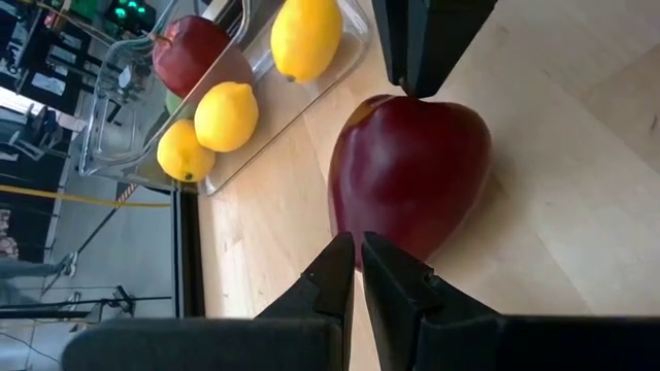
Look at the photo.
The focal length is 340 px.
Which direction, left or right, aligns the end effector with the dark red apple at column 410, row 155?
Right.
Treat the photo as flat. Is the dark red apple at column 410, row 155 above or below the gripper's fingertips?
Above.
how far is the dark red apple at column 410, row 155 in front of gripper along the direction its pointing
3.0 cm.
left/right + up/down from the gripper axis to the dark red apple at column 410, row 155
Right: 2.0 cm; up: 2.3 cm.
